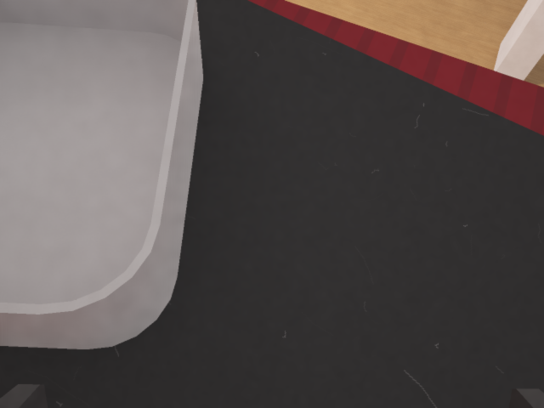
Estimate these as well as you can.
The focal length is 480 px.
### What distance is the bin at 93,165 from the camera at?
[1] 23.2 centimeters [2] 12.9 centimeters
1

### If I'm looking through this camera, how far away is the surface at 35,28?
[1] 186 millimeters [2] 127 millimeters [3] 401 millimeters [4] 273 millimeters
4

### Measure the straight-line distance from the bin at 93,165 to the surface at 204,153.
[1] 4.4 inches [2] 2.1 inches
2

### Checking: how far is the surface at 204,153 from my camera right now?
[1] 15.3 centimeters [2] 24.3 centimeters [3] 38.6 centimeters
2

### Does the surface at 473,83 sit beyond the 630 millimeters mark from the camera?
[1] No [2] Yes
1

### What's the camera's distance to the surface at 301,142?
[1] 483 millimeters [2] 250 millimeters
2

